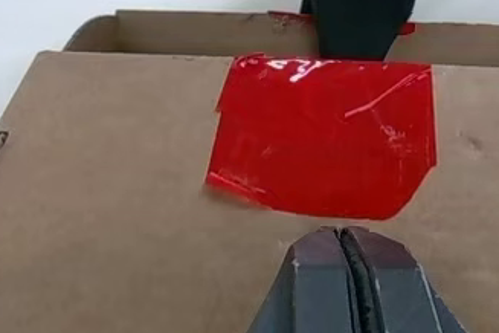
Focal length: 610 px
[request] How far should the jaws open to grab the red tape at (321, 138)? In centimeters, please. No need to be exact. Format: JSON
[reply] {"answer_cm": 4}
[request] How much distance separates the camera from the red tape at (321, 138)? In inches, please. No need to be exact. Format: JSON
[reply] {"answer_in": 5}
